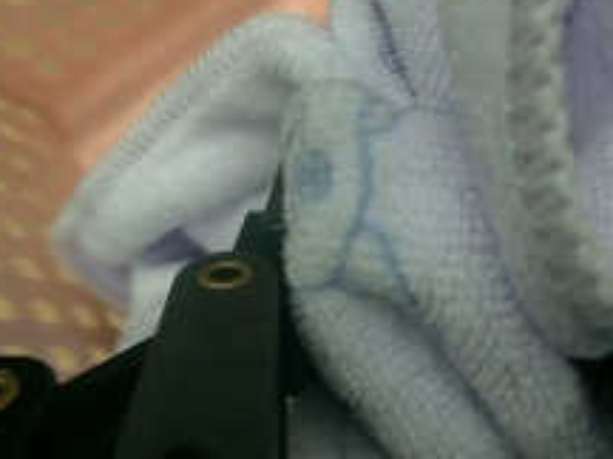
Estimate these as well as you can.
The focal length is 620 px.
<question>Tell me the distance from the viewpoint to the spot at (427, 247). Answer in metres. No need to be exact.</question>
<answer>0.07 m</answer>
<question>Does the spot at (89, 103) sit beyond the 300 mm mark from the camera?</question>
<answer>No</answer>
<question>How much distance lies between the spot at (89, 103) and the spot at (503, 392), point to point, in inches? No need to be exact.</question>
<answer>9 in</answer>
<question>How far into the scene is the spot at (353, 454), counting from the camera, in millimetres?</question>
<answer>79 mm</answer>
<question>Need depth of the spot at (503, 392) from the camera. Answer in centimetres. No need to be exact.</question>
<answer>7 cm</answer>
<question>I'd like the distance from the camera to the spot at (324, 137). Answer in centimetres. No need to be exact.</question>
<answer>8 cm</answer>
